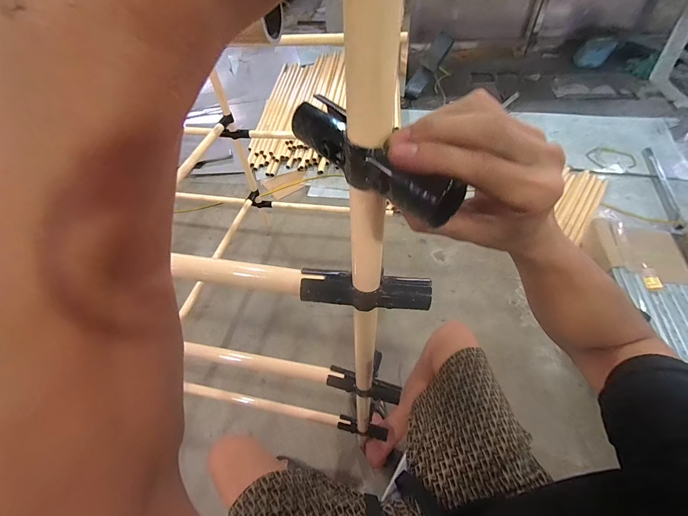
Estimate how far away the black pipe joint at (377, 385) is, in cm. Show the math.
Opposite edges: (329, 369), (401, 387)
Real size ≈ 13.6 cm
Size in the image = √((401 - 329)² + (387 - 369)²) = 74 px
Focal length ≈ 320 px
Distance from the camera = focal length × real size / size in the image = 320 × 13.6 / 74 = 58.8 cm
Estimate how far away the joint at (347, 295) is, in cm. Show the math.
Opposite edges: (300, 286), (432, 298)
Real size ≈ 13.4 cm
Size in the image = √((432 - 300)² + (298 - 286)²) = 133 px
Distance from the camera = focal length × real size / size in the image = 320 × 13.4 / 133 = 32.2 cm
